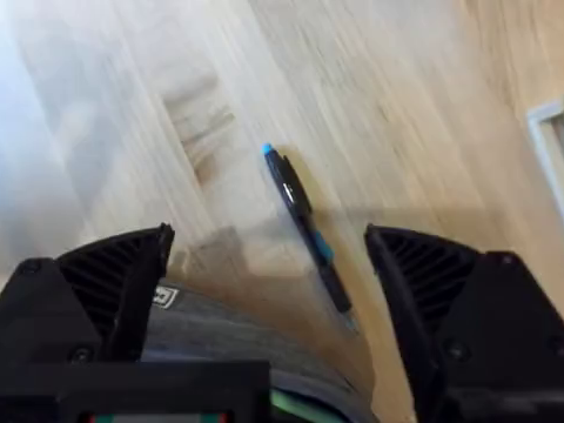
Q1. What's the camera's distance to pixel (374, 395)? (Unit: mm) A rough figure will do. Digits only.
A1. 313

Q2. Can you tell how far pixel (269, 92) is from the camera? (Unit: mm) A rough figure will do. Digits only.
A2. 325

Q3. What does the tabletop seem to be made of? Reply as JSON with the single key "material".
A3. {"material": "wood"}

Q4. quick check: pixel (417, 143) or pixel (472, 262) closer to cam?
A4. pixel (472, 262)

Q5. the depth at the pen located at (303, 223)? (Unit: mm) A rough figure will do. Digits only.
A5. 314

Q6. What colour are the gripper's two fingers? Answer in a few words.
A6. Black

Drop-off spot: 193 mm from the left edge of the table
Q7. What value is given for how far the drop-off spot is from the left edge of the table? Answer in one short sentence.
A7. The drop-off spot is given as 193 mm from the left edge of the table.

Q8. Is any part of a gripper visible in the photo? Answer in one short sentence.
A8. Yes, parts of a gripper are visible.

